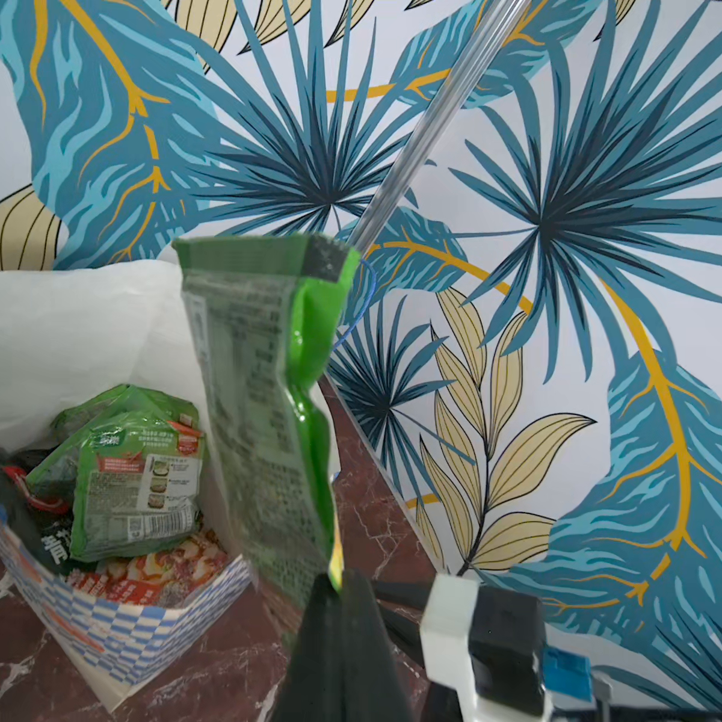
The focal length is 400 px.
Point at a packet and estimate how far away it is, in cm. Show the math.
Pixel: (141, 455)
Opposite edges: (134, 411), (137, 555)
Span in pixels = √((137 - 134)² + (555 - 411)²) = 144 px
Real span ≈ 14.8 cm
Depth = focal length × real span / span in pixels = 400 × 14.8 / 144 = 41.1 cm
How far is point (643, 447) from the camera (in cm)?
52.6
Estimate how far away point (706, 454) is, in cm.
48.2
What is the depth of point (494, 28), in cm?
60.0
